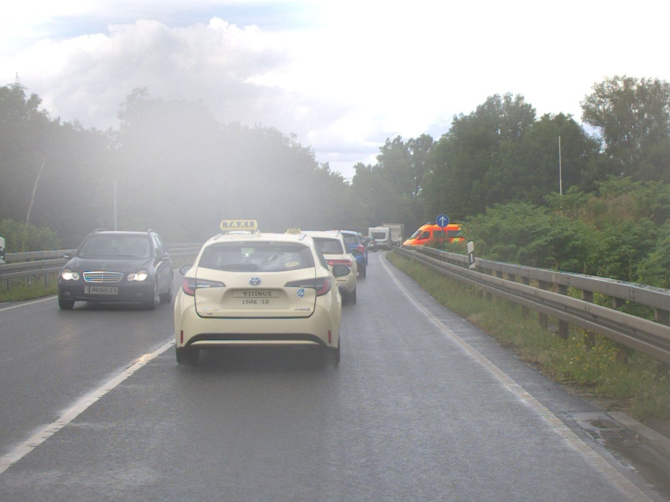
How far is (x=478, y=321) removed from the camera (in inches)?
978

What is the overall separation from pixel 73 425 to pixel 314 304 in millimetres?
3951

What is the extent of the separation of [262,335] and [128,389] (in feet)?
5.79

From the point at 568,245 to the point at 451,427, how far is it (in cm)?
4358

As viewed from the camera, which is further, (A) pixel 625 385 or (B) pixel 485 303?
(B) pixel 485 303

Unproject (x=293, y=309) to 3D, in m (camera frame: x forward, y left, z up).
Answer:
(14.77, 0.42, -0.58)

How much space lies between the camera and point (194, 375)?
48.9ft

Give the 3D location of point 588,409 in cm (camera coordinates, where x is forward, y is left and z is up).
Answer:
(1256, -216, -135)

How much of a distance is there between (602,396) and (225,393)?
11.4 feet

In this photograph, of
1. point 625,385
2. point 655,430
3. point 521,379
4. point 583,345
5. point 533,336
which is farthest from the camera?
point 533,336

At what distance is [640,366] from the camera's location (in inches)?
605

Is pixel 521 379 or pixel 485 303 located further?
pixel 485 303

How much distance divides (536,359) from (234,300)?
13.4ft

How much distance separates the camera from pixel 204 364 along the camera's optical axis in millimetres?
15413

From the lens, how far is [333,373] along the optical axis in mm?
15281

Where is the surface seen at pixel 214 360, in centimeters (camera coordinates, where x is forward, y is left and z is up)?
(1492, 122, -110)

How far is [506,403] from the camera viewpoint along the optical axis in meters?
12.8

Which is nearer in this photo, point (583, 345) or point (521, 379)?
point (521, 379)

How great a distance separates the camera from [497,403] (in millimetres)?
12972

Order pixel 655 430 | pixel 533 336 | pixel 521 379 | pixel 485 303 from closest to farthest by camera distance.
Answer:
1. pixel 655 430
2. pixel 521 379
3. pixel 533 336
4. pixel 485 303

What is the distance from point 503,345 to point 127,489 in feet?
36.6

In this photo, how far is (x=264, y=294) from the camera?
14772 mm

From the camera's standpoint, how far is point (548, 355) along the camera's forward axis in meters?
17.2
